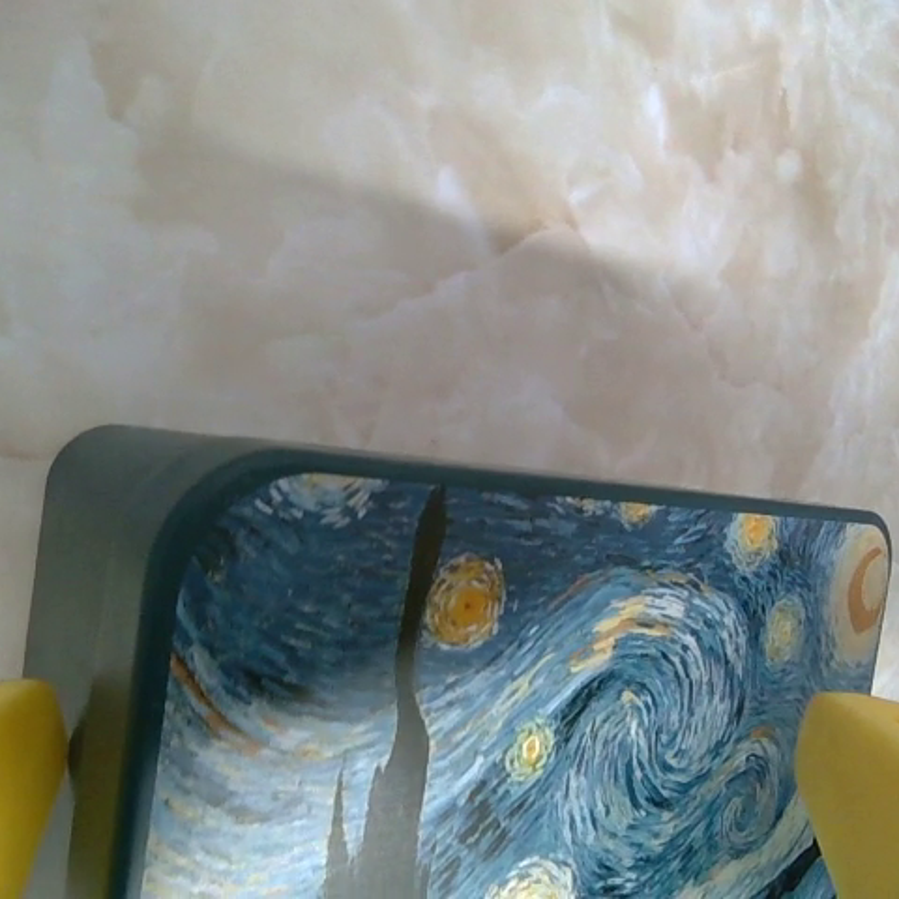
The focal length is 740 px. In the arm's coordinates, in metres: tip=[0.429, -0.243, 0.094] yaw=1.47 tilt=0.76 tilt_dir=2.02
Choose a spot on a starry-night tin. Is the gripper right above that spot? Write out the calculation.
Starry-night tin: pixel (353, 675)
Going straight down, the gripper lands at: (432, 724)
Error right in the image: about -0.012 m
Error up in the image: about 0.010 m
Image right, in the arm's axes = (cos(yaw), sin(yaw)) = (cos(1.47), sin(1.47)) = (0.101, 0.995)
Image up, in the arm's axes = (-sin(yaw), cos(yaw)) = (-0.995, 0.101)
Move = error right * image right + error up * image up = -0.012 * (0.101, 0.995) + 0.010 * (-0.995, 0.101) = (-0.011, -0.011) m
Target = tip + move = (0.429, -0.243) + (-0.011, -0.011) = (0.418, -0.254) m
Distance to move = sqrt((-0.011)^2 + (-0.011)^2) = 0.016 m
Lined up (within 0.02 m)? 0.016 < 0.02, so yes
